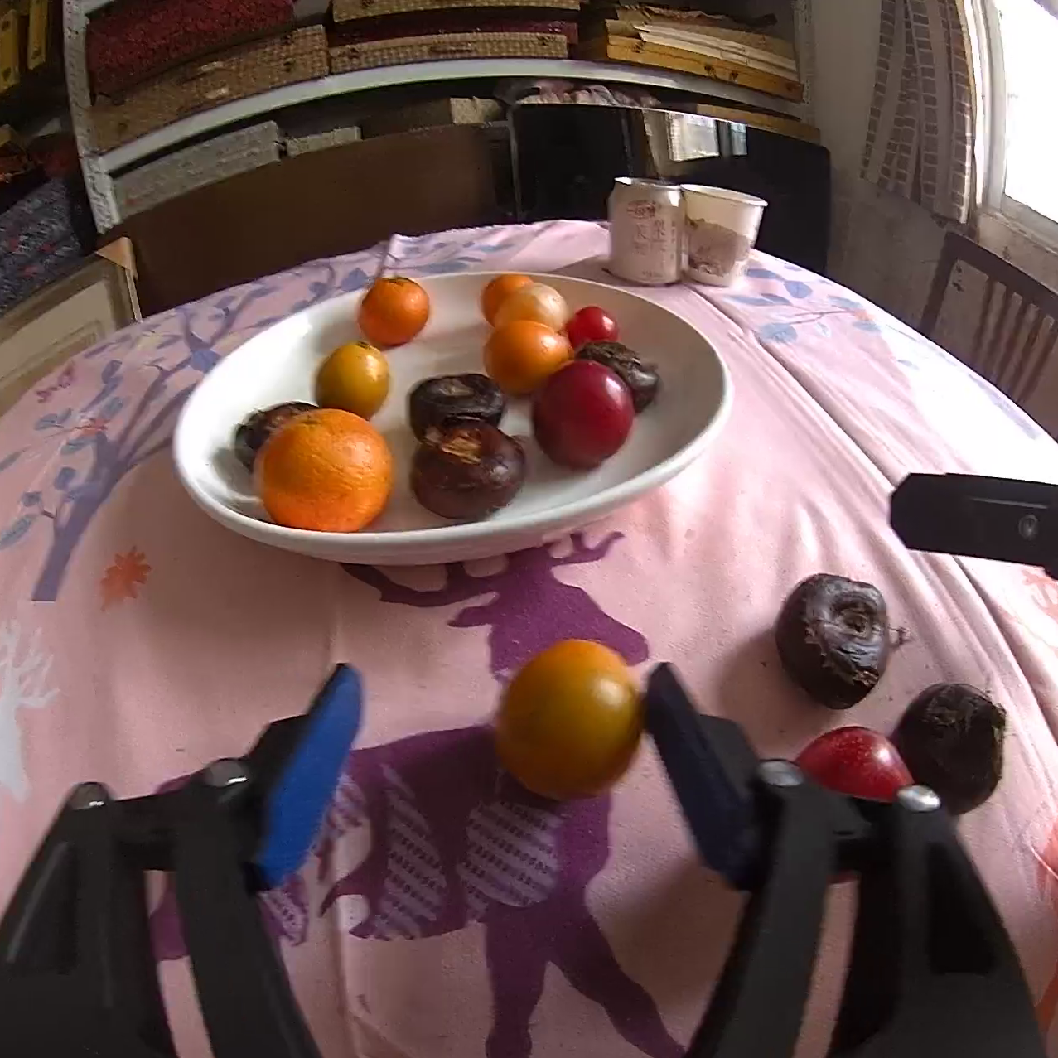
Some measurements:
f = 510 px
**Depth estimate for the red fruit located at [852, 760], please. A rough figure will do.**
9 cm, roughly.

**Exceeds 1.4 cm in width: the yellow-orange fruit located at [568, 717]?**
Yes.

**depth of the yellow-orange fruit located at [568, 717]
A rough figure will do.**
10 cm.

**How far is the white oval plate located at [682, 465] from where the picture was taken? A rough figure will do.**
15 cm, roughly.

